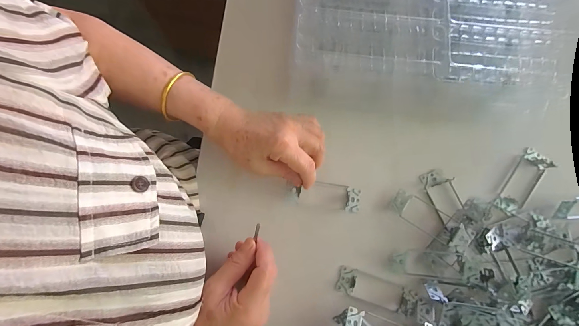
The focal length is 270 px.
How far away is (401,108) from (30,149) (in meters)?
0.39

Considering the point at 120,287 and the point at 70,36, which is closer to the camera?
the point at 120,287

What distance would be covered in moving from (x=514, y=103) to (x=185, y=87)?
0.43 metres

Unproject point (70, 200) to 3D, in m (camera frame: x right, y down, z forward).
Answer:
(-0.136, 0.023, 0.170)

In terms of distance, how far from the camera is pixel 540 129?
15.34 inches

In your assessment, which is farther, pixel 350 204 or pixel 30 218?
pixel 350 204

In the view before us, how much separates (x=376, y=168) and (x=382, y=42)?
6.53 inches

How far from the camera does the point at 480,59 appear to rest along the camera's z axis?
1.068 feet

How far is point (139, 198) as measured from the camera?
20.7 centimetres

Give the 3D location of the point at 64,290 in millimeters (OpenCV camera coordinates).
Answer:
(-128, 72, 154)

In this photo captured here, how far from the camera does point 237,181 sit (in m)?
0.39

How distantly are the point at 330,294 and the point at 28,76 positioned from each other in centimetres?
37.4

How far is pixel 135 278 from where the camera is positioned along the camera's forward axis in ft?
0.63

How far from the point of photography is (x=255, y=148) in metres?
0.31

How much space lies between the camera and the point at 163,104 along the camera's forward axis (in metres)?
0.34

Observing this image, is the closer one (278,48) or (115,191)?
(115,191)

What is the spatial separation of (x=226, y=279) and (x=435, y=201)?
0.29m

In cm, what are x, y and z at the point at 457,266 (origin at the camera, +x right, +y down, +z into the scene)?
(22.1, 13.7, 35.8)

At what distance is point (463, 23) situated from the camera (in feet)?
1.09

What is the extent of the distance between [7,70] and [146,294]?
6.83 inches

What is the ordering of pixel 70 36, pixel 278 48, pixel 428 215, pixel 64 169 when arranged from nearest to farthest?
pixel 64 169, pixel 70 36, pixel 428 215, pixel 278 48

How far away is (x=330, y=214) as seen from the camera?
14.92 inches

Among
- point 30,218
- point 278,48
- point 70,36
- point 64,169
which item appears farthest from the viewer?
point 278,48
